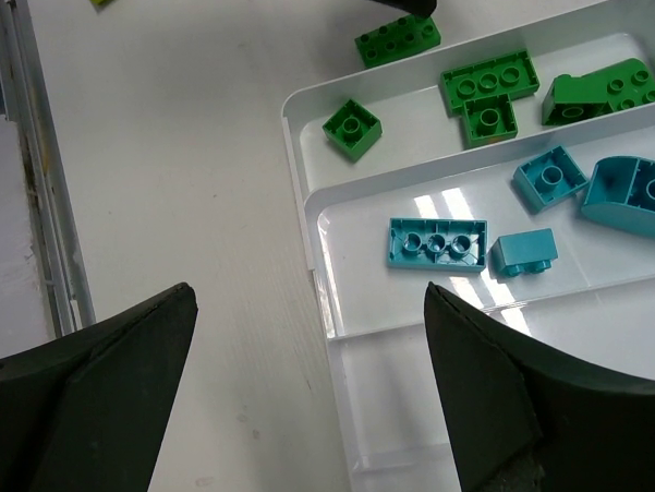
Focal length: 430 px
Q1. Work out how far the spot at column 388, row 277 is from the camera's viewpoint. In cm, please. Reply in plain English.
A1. The camera is 30.9 cm from the spot at column 388, row 277.

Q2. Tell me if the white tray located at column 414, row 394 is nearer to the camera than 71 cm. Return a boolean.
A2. true

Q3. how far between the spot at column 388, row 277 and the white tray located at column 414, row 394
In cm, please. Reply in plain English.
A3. The distance is about 8.2 cm.

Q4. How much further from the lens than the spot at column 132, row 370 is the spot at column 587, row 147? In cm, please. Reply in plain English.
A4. The spot at column 587, row 147 sits 19.5 cm further back.

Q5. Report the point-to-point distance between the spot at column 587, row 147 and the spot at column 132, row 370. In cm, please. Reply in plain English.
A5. 31.7 cm

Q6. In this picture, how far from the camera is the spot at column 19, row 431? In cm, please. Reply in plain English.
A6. The depth is 6.4 cm.

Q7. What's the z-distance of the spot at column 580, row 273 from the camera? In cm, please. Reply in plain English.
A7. About 28.2 cm from the camera.

